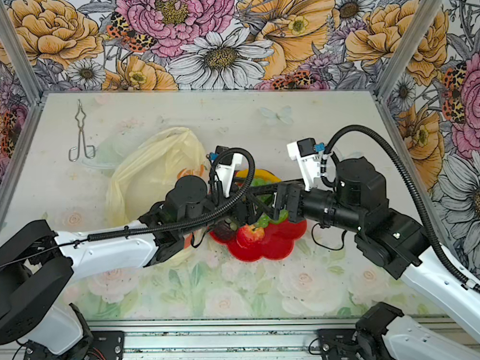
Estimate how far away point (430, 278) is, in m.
0.487
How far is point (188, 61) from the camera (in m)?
1.181
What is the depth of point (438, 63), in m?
1.004
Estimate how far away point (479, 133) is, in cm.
86.2
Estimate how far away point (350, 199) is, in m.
0.563
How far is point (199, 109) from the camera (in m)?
1.226
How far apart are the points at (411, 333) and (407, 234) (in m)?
0.215
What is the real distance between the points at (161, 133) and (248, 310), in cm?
50.0
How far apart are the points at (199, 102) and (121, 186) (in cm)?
44.0
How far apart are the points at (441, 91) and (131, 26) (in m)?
0.887
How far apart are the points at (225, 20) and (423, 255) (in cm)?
77.7
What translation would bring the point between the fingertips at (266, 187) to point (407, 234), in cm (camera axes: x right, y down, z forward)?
16.2, 3.2, -22.3
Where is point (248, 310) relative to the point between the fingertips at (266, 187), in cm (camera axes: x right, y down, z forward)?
-3.0, 28.3, 5.4
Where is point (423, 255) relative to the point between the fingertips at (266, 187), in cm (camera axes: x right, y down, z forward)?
16.9, 5.3, -24.7
